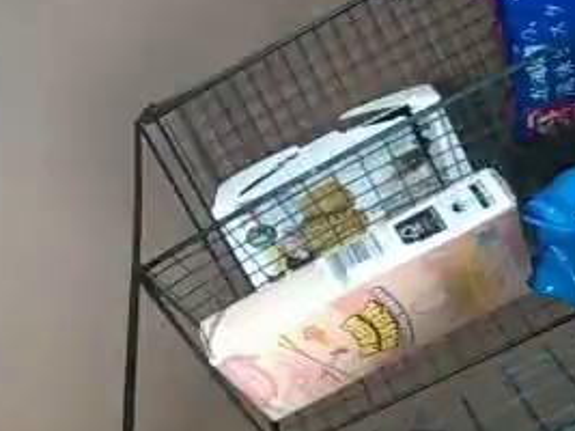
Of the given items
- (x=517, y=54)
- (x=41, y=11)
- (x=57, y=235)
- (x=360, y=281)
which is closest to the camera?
(x=360, y=281)

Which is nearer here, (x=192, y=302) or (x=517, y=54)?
(x=517, y=54)

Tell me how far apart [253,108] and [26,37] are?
0.530 ft

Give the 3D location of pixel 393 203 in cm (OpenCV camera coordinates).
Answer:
(6.4, -0.8, 52.1)

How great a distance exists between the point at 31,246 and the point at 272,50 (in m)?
0.221

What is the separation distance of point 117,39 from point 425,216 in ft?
0.882

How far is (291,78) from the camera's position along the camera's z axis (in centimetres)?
55.7

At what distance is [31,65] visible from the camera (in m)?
0.552

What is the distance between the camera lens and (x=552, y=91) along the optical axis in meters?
0.516

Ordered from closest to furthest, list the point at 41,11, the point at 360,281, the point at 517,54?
the point at 360,281, the point at 517,54, the point at 41,11

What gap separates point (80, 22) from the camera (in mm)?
545

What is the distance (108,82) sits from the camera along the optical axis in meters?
0.556

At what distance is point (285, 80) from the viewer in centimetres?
55.7

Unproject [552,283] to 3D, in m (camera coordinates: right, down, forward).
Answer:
(0.126, 0.032, 0.417)

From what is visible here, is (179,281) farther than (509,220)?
Yes

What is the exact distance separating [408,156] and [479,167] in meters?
0.073

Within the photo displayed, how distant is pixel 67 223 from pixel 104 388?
0.128m

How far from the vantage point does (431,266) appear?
386 mm

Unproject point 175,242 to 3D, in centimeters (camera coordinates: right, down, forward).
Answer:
(-7.9, 1.8, 58.4)

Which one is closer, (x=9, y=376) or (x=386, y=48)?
(x=386, y=48)

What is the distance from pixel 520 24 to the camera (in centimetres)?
49.9

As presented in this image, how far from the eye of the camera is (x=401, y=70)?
55.6 cm

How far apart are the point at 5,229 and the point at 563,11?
39.4cm
